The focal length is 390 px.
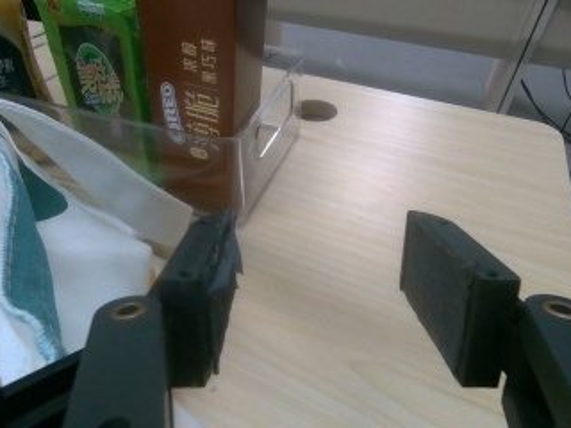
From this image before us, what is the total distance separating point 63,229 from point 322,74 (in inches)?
76.93

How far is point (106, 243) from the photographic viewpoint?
0.790 feet

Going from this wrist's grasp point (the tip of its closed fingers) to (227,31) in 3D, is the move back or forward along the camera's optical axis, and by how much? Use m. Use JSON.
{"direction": "forward", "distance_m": 0.083}

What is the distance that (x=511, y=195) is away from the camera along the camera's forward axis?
0.33m

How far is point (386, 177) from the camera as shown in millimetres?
341

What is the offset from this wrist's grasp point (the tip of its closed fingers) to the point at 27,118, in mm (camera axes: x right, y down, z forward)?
(-95, -41, 17)

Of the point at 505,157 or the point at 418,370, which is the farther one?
the point at 505,157

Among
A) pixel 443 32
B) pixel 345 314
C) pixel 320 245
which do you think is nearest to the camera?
pixel 345 314

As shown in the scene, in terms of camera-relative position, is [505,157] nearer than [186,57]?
No

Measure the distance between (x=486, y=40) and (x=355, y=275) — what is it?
1445 millimetres

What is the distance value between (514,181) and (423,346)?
7.89 inches

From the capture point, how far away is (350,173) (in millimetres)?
345

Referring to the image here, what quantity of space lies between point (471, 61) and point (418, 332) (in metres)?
2.37

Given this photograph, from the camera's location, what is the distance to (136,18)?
0.746 ft

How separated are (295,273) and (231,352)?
6.8 centimetres

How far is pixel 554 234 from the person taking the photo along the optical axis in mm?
294

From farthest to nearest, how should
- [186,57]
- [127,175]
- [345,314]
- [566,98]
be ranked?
[566,98] > [345,314] > [186,57] > [127,175]

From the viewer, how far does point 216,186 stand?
10.54 inches

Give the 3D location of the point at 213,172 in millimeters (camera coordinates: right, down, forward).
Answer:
(-48, -28, 259)

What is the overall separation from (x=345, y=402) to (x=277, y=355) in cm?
4.4

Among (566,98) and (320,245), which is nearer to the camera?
(320,245)

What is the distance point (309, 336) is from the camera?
229 mm

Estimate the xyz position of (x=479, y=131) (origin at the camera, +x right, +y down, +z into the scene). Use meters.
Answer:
(0.200, -0.086, 0.401)

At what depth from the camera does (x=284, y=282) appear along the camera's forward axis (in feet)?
0.84

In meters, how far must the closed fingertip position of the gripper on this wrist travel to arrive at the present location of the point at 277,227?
0.18

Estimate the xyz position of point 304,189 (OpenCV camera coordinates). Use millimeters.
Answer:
(16, -20, 327)

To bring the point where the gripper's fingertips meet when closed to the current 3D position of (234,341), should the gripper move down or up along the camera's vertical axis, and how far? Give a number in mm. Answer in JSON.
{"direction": "down", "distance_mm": 66}
